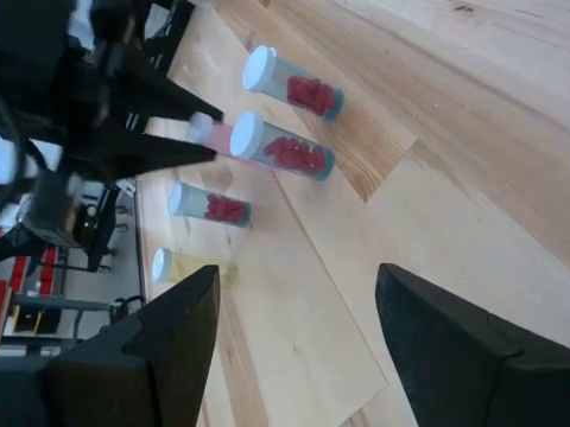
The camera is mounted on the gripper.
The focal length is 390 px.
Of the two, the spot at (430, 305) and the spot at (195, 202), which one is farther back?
the spot at (195, 202)
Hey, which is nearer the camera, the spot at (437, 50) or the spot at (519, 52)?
the spot at (519, 52)
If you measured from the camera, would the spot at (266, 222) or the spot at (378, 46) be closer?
the spot at (378, 46)
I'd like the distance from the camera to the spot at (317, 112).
0.24 m
